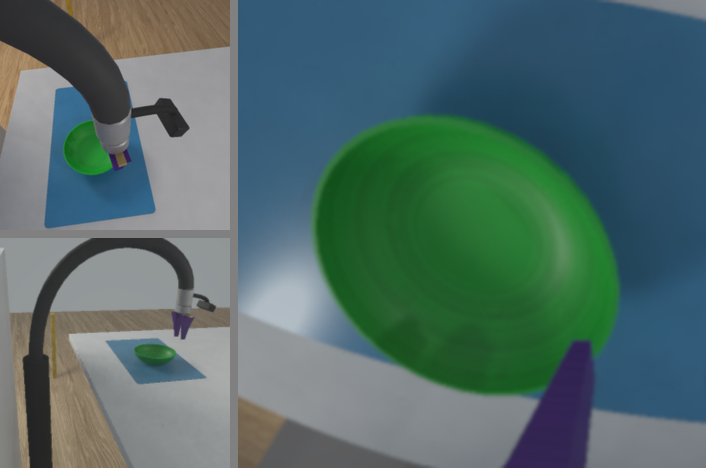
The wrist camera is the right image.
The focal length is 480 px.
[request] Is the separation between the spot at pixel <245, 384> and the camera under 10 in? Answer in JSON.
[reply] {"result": false}
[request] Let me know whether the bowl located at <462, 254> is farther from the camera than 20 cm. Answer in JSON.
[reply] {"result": true}
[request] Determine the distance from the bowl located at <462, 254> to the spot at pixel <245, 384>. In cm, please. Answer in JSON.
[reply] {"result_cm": 33.0}
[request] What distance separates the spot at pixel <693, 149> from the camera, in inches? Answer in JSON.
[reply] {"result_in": 7.7}
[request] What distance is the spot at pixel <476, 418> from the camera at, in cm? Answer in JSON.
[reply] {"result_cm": 34.7}
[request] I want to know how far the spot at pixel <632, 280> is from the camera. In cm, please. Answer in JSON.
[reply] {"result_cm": 24.1}
